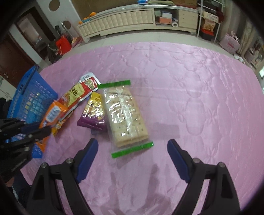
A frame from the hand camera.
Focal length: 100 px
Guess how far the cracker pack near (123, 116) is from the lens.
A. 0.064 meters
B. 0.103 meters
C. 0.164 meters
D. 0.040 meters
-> C
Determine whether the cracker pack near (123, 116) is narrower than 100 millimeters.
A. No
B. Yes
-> B
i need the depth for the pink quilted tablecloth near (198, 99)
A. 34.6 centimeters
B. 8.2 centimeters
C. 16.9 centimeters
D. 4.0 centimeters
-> C
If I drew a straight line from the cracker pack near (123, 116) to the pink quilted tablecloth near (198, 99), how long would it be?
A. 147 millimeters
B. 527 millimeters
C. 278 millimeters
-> A
